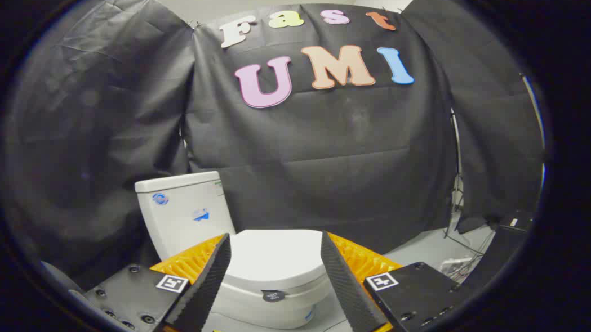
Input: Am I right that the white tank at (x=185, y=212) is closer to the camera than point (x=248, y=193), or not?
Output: yep
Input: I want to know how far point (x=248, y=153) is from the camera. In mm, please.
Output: In this image, the depth of point (x=248, y=153) is roughly 874 millimeters.
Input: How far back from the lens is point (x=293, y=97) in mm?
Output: The distance from the camera to point (x=293, y=97) is 821 millimeters.
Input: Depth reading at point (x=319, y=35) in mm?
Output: The range from the camera to point (x=319, y=35) is 772 millimeters.
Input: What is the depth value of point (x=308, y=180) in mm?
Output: The depth of point (x=308, y=180) is 841 millimeters.
